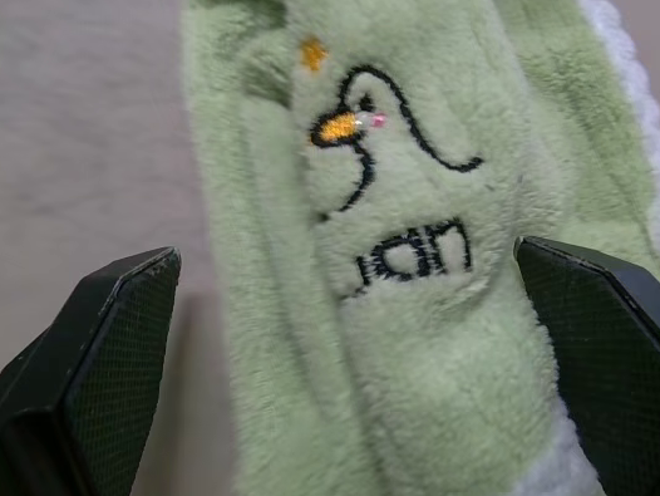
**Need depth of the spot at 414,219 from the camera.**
8.5 centimetres

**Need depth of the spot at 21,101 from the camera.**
12.2 centimetres

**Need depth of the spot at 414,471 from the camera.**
7.6 centimetres

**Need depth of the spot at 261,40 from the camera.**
10.3 centimetres

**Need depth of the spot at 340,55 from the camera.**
8.7 centimetres

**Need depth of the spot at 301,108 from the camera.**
9.1 centimetres

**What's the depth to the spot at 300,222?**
9.5 centimetres

